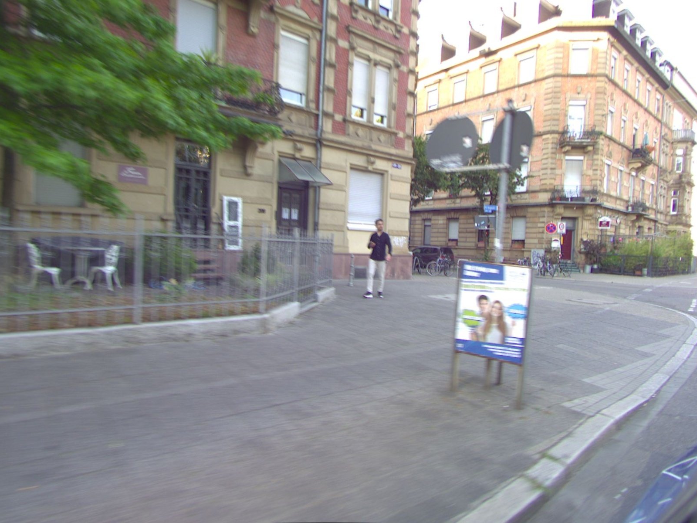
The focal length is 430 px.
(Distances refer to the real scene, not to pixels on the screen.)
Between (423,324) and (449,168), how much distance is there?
325 cm

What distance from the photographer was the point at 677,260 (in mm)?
30311

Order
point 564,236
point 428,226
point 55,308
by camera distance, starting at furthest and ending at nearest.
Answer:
point 428,226 > point 564,236 > point 55,308

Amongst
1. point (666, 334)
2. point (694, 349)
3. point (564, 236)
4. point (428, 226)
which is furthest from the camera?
point (428, 226)

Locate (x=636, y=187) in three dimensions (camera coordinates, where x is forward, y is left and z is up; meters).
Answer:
(34.42, -22.17, 5.52)

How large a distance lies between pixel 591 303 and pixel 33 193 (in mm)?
13413

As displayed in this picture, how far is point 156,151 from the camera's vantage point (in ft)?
34.2

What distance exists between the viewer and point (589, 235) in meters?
29.1

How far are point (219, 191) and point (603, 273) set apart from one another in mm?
24490

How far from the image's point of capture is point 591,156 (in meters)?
28.9

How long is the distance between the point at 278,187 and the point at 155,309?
782 cm

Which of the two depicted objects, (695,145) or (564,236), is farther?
(695,145)

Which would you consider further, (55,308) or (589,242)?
(589,242)

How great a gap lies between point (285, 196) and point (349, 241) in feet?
8.76

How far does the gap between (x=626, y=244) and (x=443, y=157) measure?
2889cm

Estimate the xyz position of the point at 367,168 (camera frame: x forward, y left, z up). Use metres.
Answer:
(14.89, -0.62, 3.06)

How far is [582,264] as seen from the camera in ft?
95.5

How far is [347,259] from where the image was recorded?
14001 mm

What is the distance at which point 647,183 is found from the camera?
36284mm

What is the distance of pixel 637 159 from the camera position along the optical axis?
108 ft

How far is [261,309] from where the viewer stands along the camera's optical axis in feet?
19.5

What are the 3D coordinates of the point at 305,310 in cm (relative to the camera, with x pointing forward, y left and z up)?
(755, 77, -83)

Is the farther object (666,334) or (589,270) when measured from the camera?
(589,270)
